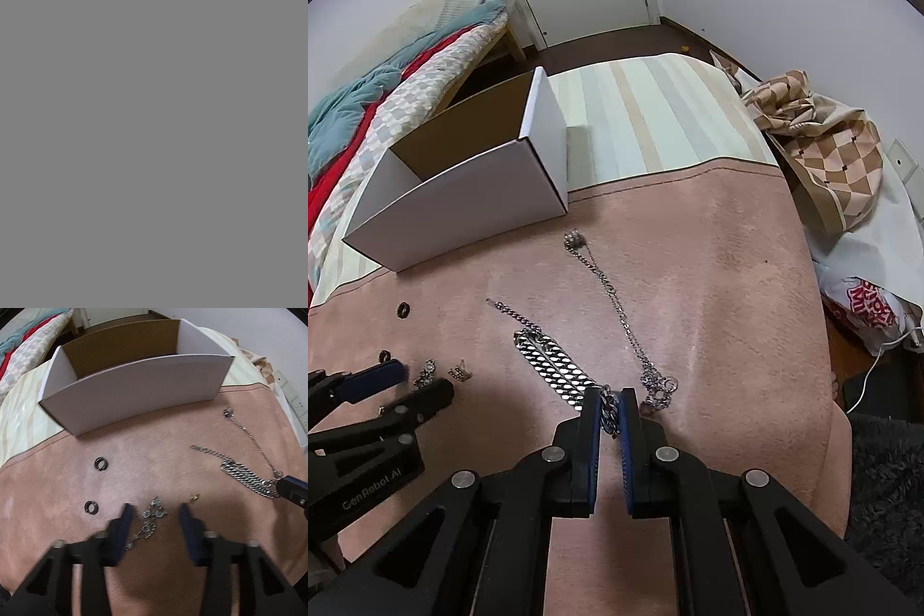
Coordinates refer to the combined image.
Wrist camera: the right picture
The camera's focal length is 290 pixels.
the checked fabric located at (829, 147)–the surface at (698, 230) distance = 57.7 cm
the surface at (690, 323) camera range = 15.0 cm
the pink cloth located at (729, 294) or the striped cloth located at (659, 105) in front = The pink cloth
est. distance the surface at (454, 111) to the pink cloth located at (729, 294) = 27.1 cm
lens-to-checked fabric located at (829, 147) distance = 43.3 cm
